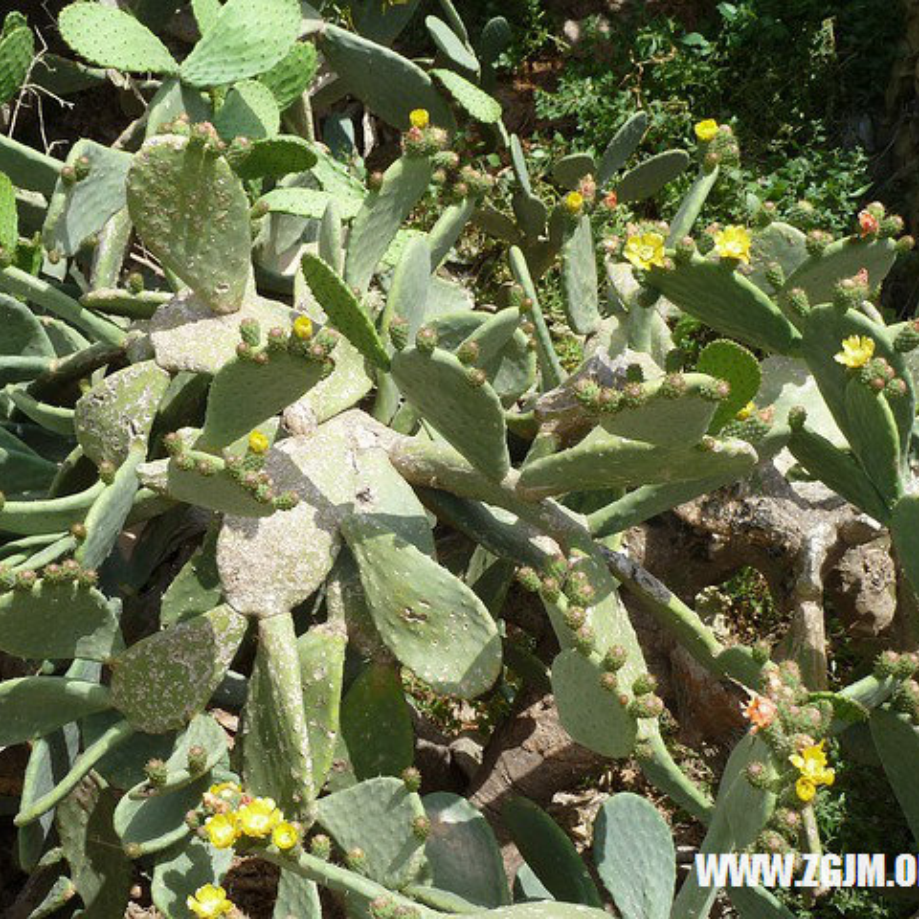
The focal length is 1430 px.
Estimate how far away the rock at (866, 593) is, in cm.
290.6
